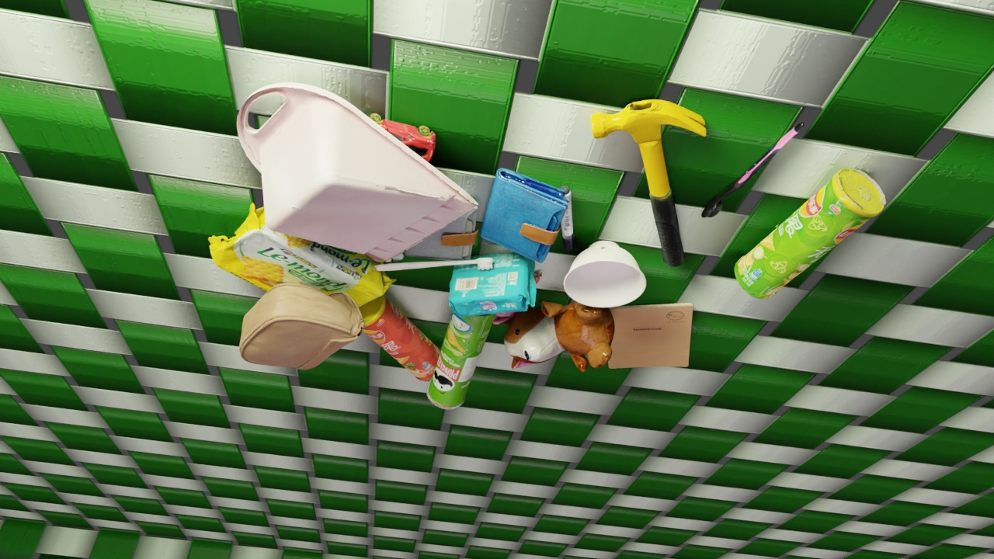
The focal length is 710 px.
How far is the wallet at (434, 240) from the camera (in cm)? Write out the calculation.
Endpoints: (405, 253), (476, 210)
True size ≈ 12.0 cm
Size in pixels = √((476 - 405)² + (253 - 210)²) = 83 px
Distance = focal length · true size / size in pixels = 710 · 12.0 / 83 = 102.7 cm
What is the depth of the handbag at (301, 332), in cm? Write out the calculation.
Endpoints: (242, 326), (363, 326)
True size ≈ 18.4 cm
Size in pixels = 363 - 242 = 121 px
Distance = focal length · true size / size in pixels = 710 · 18.4 / 121 = 108.0 cm
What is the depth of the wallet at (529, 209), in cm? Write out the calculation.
Endpoints: (487, 201), (560, 228)
True size ≈ 10.6 cm
Size in pixels = √((560 - 487)² + (228 - 201)²) = 78 px
Distance = focal length · true size / size in pixels = 710 · 10.6 / 78 = 96.5 cm
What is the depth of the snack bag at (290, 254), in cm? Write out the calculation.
Endpoints: (214, 235), (380, 312)
True size ≈ 27.8 cm
Size in pixels = √((380 - 214)² + (312 - 235)²) = 183 px
Distance = focal length · true size / size in pixels = 710 · 27.8 / 183 = 107.9 cm
